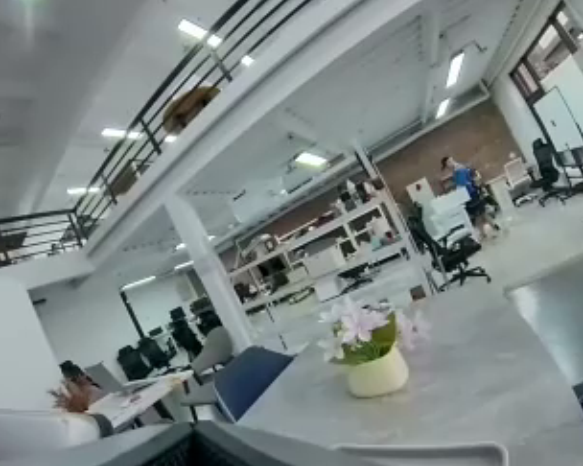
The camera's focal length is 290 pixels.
How far is the point at x=104, y=119 from where the picture was taken?
A. 15.05 meters
B. 4.78 meters
C. 8.48 meters
B
At what distance from the camera does the point at x=353, y=409 appear?
A. 1.17 meters
B. 0.55 meters
B
Please tell me the depth of the point at x=8, y=348 as seen from the camera.
A. 1.71 meters
B. 0.86 meters
C. 3.40 meters
A
What's the as-the-crow-flies distance from the point at x=353, y=409 to the point at x=8, y=348?
A. 3.04 meters
B. 5.49 meters
C. 1.69 meters
A
Looking at this photo, what's the depth of the point at x=98, y=394?
A. 2.14 meters
B. 0.30 meters
C. 0.58 meters
D. 1.11 meters
D
Please give distance of the point at x=25, y=160 from the point at x=98, y=394.
A. 30.00 meters
B. 3.06 meters
C. 14.01 meters
D. 6.55 meters
D
The point at x=244, y=353 is less than 0.57 meters from camera, true?
A. No
B. Yes
A
